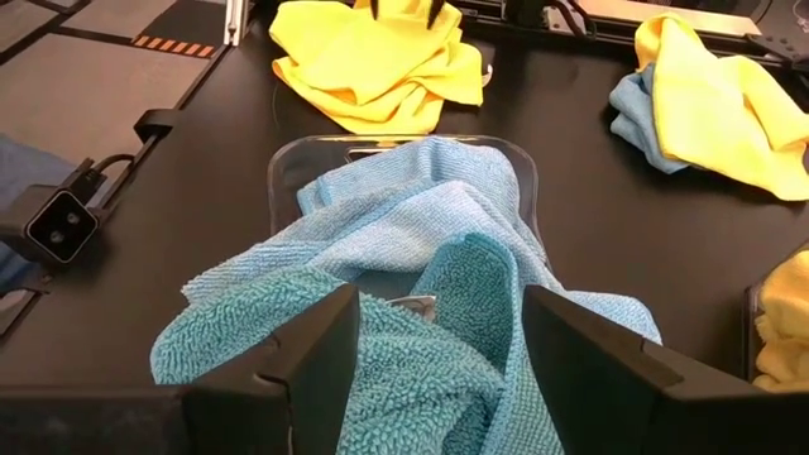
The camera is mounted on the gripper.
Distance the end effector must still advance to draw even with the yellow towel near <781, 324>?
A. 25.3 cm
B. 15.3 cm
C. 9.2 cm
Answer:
B
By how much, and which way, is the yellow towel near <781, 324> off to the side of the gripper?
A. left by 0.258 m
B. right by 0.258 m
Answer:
B
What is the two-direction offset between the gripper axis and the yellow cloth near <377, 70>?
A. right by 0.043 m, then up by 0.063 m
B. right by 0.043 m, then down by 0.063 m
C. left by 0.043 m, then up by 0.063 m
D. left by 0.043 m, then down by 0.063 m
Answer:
C
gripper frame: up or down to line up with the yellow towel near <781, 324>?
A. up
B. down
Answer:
B
